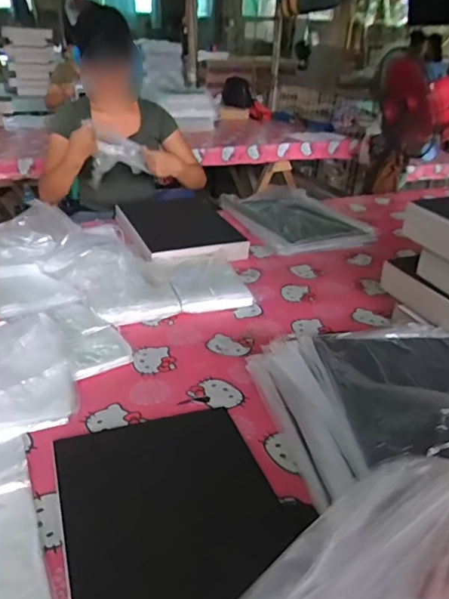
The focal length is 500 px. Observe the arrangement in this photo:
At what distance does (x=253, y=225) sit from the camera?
57.10 inches

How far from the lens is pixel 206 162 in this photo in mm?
2594

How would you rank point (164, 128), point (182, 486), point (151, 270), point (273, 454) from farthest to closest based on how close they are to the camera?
1. point (164, 128)
2. point (151, 270)
3. point (273, 454)
4. point (182, 486)

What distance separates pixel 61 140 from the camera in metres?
1.515

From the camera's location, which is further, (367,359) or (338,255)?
(338,255)

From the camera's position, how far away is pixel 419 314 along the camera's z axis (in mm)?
947

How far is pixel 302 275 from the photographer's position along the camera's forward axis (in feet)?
4.120

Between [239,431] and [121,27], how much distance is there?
54.70 inches

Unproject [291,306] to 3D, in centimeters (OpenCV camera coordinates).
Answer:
(14.6, 1.5, 108.6)

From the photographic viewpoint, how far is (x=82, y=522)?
566 mm

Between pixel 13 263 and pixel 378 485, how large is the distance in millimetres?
1051

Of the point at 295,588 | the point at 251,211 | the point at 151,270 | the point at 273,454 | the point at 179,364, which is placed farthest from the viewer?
the point at 251,211

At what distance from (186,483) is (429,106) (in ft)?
6.753

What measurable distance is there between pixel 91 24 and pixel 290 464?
1414 mm

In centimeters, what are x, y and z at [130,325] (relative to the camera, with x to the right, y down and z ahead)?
(-18.7, 5.2, 97.6)

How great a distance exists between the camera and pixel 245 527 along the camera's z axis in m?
0.564

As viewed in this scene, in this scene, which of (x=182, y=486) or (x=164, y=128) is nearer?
(x=182, y=486)

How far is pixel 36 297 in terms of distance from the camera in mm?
1070

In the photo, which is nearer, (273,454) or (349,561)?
(349,561)

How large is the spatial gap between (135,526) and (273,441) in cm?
22.6

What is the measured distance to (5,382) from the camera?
2.502 ft

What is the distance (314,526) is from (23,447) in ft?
1.658

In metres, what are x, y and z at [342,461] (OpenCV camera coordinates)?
(0.143, 0.198, 0.603)
